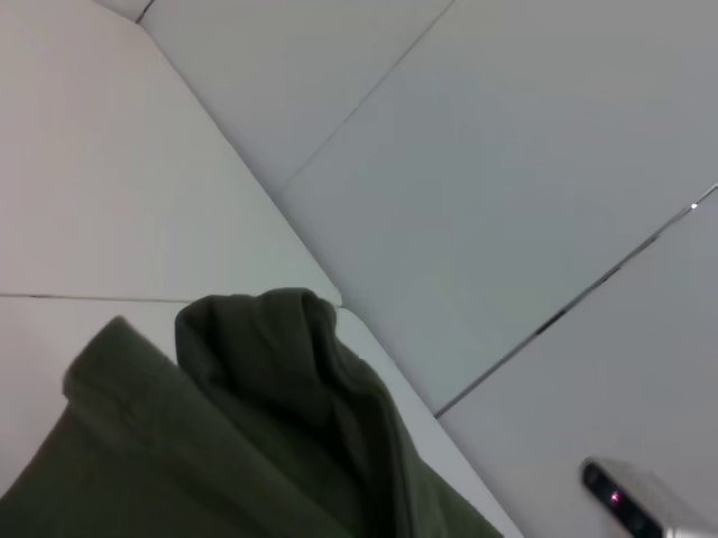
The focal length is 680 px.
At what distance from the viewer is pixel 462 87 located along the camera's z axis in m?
0.866

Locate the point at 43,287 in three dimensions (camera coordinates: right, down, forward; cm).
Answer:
(-22.1, 1.0, 49.6)

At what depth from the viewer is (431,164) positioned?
0.879m

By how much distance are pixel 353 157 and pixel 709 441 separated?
1.775 feet

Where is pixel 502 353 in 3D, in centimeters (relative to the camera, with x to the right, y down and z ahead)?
(18.1, 9.6, 82.4)

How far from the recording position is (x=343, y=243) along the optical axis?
931 millimetres

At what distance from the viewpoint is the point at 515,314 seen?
2.685ft

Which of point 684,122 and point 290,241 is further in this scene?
point 290,241

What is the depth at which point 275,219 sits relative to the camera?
94.0 cm

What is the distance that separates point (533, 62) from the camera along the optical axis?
82.7cm

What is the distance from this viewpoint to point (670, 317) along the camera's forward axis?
0.743 m

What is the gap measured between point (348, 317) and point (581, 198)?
12.43 inches

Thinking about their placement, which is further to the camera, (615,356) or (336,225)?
(336,225)

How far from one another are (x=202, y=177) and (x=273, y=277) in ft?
0.548

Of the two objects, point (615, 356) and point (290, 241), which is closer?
point (615, 356)

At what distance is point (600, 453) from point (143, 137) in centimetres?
63.7

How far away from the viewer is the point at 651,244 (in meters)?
0.755

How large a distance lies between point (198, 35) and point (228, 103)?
0.408 feet

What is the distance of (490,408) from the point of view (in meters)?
0.825

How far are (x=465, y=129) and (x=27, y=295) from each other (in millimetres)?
566

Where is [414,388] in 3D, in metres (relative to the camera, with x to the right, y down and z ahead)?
(0.081, 0.146, 0.871)
